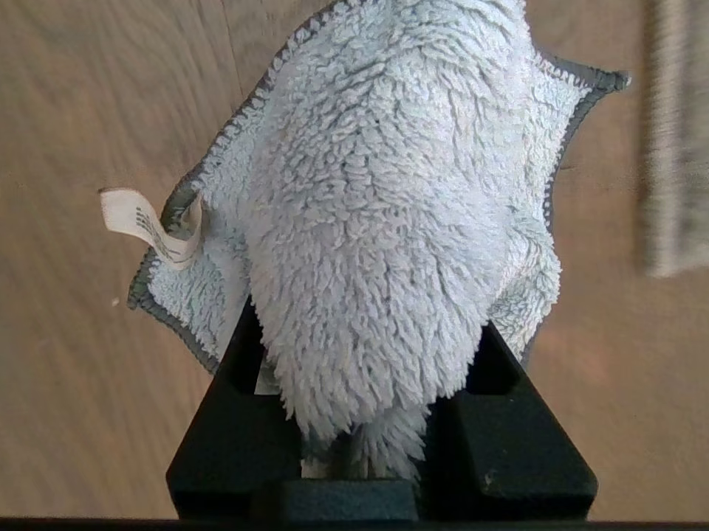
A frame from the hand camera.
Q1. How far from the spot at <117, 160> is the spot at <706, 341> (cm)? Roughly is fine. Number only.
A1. 27

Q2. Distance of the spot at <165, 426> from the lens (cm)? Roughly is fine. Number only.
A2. 22

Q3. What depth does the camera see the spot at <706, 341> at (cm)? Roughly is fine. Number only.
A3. 24

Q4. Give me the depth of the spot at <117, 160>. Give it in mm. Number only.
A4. 172

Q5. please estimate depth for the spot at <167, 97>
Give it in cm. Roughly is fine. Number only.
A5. 17

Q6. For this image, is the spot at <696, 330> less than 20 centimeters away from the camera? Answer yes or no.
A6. No.

